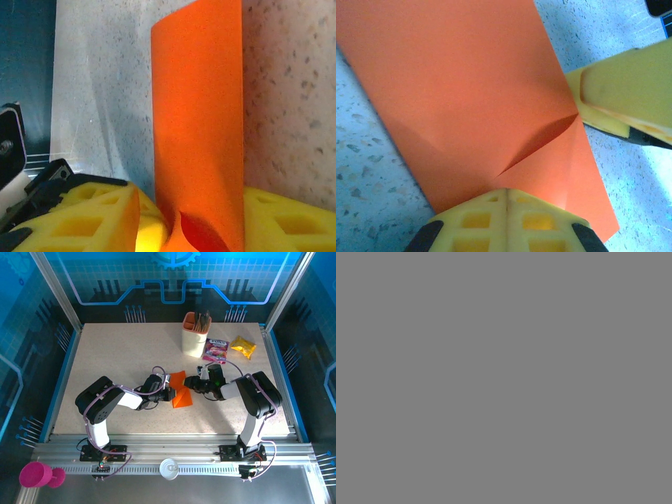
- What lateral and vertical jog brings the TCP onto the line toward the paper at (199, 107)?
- right: 0.2in / up: 0.6in
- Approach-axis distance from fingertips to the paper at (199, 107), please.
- approximately 1.7in
